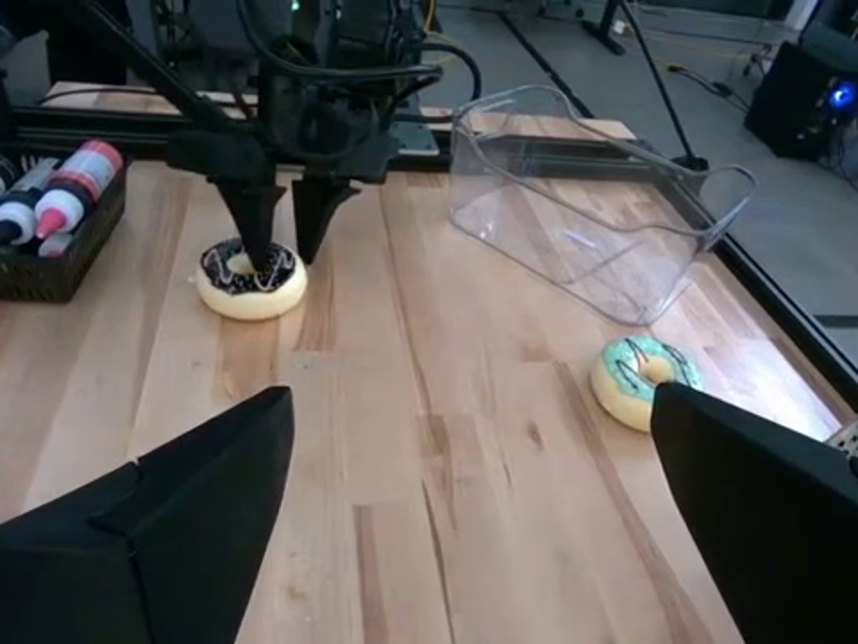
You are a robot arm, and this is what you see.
distance left right from fingers to the chocolate-iced doughnut at x=247, y=294? Left by 0.149 metres
Would the chocolate-iced doughnut at x=247, y=294 remain out ahead of the end effector after it moves 0.17 metres forward? Write 1 for yes and 0 for no. 1
